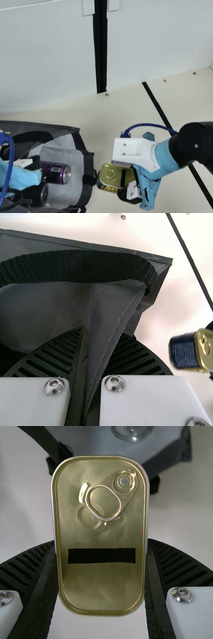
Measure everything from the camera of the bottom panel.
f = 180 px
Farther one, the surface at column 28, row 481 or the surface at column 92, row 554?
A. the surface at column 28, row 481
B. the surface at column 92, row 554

A

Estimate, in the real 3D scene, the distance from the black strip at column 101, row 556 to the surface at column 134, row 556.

0.7 inches

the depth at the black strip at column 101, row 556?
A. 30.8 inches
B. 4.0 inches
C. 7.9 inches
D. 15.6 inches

B

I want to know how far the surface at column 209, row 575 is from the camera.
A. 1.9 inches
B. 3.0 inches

B

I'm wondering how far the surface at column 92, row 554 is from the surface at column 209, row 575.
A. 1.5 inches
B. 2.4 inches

B

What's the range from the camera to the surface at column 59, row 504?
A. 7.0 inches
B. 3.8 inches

B

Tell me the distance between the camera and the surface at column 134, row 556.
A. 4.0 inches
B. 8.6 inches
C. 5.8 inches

A

